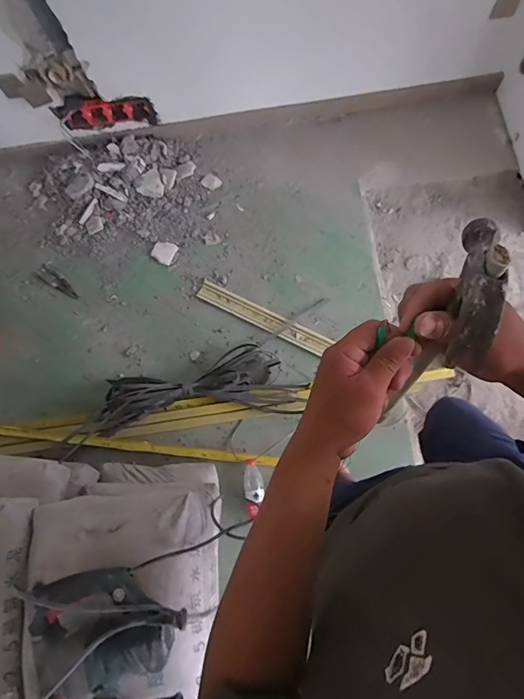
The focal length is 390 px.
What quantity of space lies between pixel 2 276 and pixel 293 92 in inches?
60.20

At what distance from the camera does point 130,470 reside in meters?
1.246

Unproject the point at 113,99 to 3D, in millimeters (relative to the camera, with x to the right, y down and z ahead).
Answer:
(-570, -958, 1504)

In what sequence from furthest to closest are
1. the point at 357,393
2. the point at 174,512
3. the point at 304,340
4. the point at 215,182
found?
the point at 215,182, the point at 304,340, the point at 174,512, the point at 357,393

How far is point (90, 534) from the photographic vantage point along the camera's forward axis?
0.823 metres

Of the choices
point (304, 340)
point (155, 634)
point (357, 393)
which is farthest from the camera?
point (304, 340)

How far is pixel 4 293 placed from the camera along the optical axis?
59.08 inches

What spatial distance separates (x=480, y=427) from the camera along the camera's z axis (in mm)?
726

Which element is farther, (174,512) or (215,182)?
(215,182)

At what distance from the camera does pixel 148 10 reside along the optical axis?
1.482m

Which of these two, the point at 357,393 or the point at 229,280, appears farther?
the point at 229,280

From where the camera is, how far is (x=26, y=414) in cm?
138.3

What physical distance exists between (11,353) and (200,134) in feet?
3.733

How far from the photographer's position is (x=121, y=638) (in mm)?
676

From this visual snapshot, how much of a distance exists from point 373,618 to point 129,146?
1.739m

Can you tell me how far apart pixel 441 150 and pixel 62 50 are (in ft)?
4.848

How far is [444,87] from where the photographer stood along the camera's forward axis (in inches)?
61.07

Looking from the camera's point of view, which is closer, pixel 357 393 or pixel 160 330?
pixel 357 393

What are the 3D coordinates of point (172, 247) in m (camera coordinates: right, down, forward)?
(-0.350, -0.397, 1.535)

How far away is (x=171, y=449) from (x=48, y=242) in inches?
37.54

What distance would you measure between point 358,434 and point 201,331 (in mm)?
1191

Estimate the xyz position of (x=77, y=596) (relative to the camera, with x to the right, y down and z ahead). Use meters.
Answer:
(-0.331, 0.443, 0.704)

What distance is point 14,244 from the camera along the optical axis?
5.085 ft
